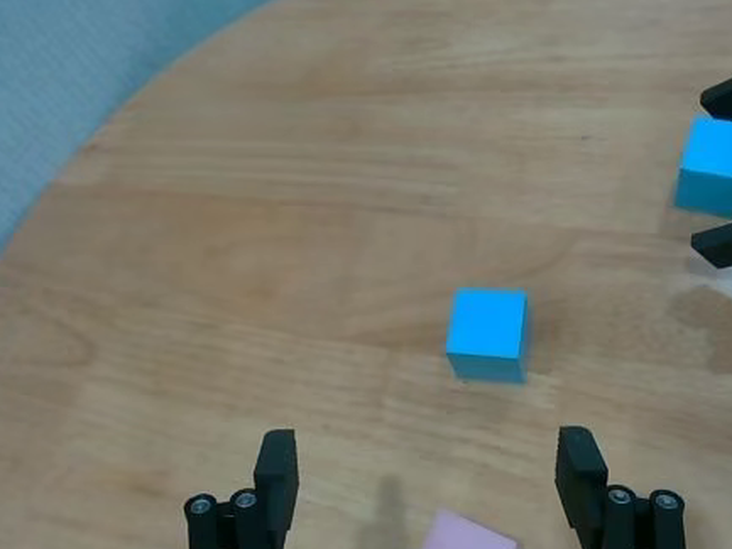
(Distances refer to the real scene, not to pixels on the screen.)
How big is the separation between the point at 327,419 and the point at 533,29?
0.839 feet

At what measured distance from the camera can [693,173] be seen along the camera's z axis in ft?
0.923

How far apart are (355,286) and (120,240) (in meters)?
0.161

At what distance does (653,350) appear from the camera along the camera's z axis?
10.95 inches

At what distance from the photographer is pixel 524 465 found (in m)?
0.272

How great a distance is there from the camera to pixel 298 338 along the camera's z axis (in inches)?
13.15

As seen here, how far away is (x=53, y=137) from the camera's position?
446mm

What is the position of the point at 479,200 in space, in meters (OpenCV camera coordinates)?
(0.059, -0.038, 0.342)

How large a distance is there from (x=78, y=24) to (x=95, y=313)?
0.641 ft

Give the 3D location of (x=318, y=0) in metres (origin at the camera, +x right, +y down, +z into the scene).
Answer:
(-0.033, -0.192, 0.463)

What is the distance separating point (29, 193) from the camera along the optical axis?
1.461 feet

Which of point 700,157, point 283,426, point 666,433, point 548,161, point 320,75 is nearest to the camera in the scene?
point 666,433

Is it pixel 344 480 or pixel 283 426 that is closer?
pixel 344 480

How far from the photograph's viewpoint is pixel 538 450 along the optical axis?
10.75 inches

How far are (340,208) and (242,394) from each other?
11.3cm

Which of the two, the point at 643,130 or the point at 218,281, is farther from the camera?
the point at 218,281

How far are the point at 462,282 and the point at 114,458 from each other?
19.3 centimetres

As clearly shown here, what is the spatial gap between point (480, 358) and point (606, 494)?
0.409 ft

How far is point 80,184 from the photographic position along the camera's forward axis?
17.41 inches

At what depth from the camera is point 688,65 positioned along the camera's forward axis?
34.3cm

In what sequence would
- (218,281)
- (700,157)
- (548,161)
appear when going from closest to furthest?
(700,157)
(548,161)
(218,281)

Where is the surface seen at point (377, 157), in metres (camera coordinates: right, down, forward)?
(0.007, -0.066, 0.377)
